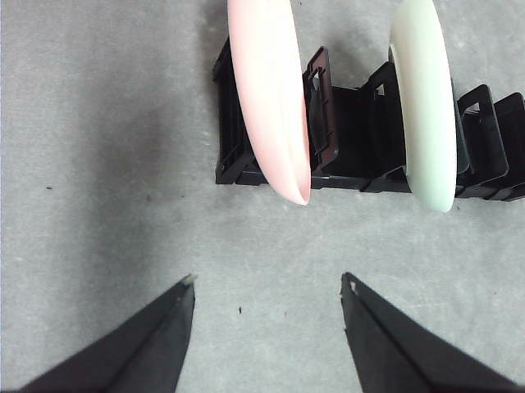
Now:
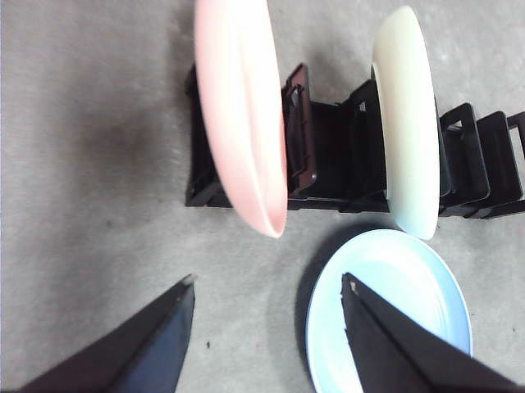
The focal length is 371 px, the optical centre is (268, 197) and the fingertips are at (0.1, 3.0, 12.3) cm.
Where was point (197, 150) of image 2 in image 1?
[225, 131]
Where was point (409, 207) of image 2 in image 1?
[427, 181]
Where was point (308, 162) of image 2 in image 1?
[330, 138]
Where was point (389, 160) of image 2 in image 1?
[408, 135]
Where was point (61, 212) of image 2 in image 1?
[107, 186]
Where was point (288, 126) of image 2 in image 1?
[309, 108]
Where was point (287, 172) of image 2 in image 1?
[310, 152]
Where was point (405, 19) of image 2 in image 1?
[421, 1]
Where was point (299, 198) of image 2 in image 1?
[322, 176]
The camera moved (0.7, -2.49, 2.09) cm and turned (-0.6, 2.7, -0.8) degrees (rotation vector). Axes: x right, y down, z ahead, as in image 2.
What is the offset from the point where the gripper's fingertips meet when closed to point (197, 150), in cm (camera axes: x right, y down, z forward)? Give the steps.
Match in image 1: (225, 131)
Lens distortion: small
Without the rotation = (225, 131) rotated by (0.6, -2.7, 0.8) degrees = (208, 126)
Disparity in y = 126 - 150 = -24 px
Pixels from centre = 126 - 197 = -71 px
Depth = (focal length · move down - pixels from centre · move ahead) / disparity = (371 · (-2.49) - (-71) · 2.09) / (-24) = (-923.79 - (-148.39)) / (-24) = -775.4 / (-24) = 32.3 cm
Right of the camera = (x - centre x) · depth / focal length = (197 - 268) · 32.3 / 371 = -6.2 cm
Down from the camera = (y - centre y) · depth / focal length = (150 - 197) · 32.3 / 371 = -4.1 cm
From the fingertips = (right, down, depth) - fingertips = (-6.2, -4.1, 32.3) - (0.1, 3.0, 12.3) = (-6.3, -7.1, 20.0) cm
If I closed now, would that point be between the fingertips? no
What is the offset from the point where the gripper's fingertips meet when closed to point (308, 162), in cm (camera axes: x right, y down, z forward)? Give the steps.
Match in image 1: (330, 138)
Lens distortion: small
Without the rotation = (330, 138) rotated by (0.6, -2.7, 0.8) degrees = (313, 135)
Disparity in y = 135 - 162 = -27 px
Pixels from centre = 135 - 197 = -62 px
Depth = (focal length · move down - pixels from centre · move ahead) / disparity = (371 · (-2.49) - (-62) · 2.09) / (-27) = (-923.79 - (-129.58)) / (-27) = -794.21 / (-27) = 29.4 cm
Right of the camera = (x - centre x) · depth / focal length = (308 - 268) · 29.4 / 371 = 3.2 cm
Down from the camera = (y - centre y) · depth / focal length = (162 - 197) · 29.4 / 371 = -2.8 cm
From the fingertips = (right, down, depth) - fingertips = (3.2, -2.8, 29.4) - (0.1, 3.0, 12.3) = (3.1, -5.8, 17.1) cm
If I closed now, would that point be between the fingertips? no
